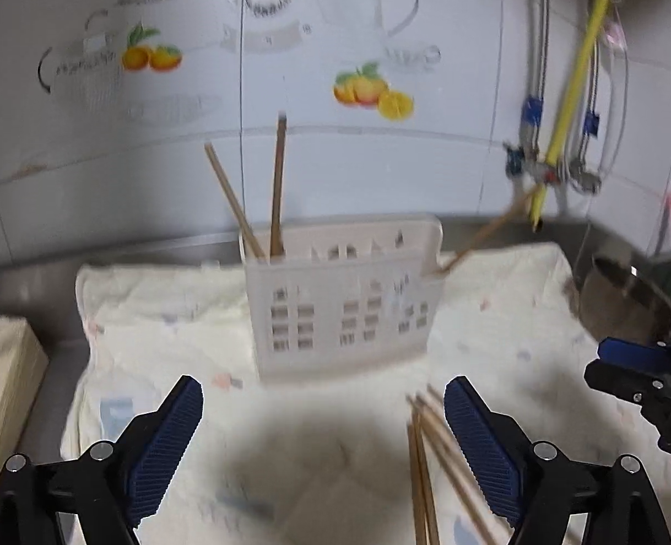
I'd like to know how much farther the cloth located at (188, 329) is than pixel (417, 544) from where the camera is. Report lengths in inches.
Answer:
6.6 inches
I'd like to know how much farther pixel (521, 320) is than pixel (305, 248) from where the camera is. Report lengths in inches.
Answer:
4.6 inches
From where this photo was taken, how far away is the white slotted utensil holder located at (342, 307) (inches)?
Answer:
11.4 inches
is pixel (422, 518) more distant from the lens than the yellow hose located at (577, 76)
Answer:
no
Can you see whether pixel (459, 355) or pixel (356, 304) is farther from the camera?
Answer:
pixel (459, 355)
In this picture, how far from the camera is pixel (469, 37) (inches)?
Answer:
13.0 inches
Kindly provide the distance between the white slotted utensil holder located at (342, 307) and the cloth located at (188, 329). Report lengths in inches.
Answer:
7.4 inches
